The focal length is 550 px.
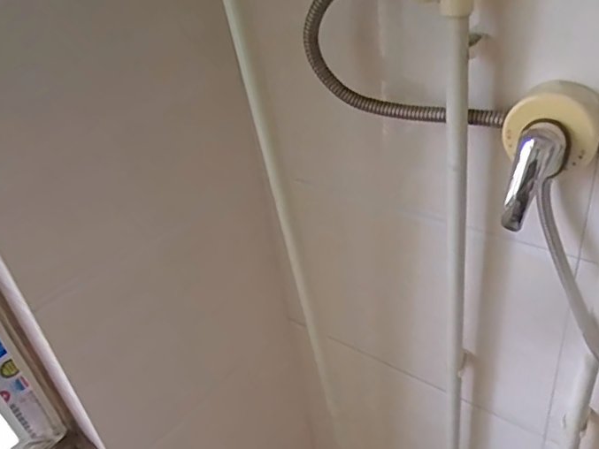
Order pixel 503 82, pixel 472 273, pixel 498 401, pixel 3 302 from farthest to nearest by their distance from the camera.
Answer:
pixel 498 401, pixel 3 302, pixel 472 273, pixel 503 82

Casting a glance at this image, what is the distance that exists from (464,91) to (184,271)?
474 mm

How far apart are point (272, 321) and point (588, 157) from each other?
61.1 cm

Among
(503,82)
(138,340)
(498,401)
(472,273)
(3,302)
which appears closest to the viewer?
(503,82)

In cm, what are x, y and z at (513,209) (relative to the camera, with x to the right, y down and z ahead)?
(19.1, -1.4, 48.0)

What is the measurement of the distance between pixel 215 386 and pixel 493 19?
0.666 metres

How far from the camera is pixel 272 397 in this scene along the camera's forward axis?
3.165 feet

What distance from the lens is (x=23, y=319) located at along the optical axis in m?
0.704

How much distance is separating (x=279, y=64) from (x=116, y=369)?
0.500 m

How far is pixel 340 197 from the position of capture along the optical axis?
0.716m

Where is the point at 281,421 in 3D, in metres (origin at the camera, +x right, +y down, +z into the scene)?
(-0.032, 0.361, 1.007)

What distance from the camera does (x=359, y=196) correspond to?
0.728 meters

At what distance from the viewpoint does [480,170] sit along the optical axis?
22.57 inches

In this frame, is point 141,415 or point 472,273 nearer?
point 472,273

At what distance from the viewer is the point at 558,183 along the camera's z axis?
0.518 m

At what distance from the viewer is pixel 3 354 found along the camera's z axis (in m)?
0.693

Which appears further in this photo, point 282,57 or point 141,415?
point 141,415

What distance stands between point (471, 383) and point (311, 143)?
39.8 cm

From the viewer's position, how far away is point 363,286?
81.1 cm

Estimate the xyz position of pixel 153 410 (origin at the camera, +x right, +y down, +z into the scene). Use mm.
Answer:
(-221, 283, 842)

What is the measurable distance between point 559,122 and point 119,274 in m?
0.548

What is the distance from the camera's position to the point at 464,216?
57.8cm

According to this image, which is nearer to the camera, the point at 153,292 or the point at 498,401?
the point at 153,292
